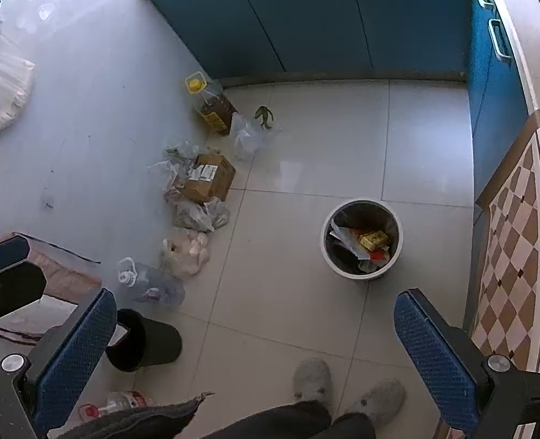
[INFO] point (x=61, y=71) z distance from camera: 859 millimeters.
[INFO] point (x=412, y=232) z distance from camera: 1138 millimeters.
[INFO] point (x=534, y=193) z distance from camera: 382 millimeters.
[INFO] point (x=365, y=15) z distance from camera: 1029 millimeters.
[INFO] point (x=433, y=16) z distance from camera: 928 millimeters.
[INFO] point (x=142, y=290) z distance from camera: 1221 millimeters.
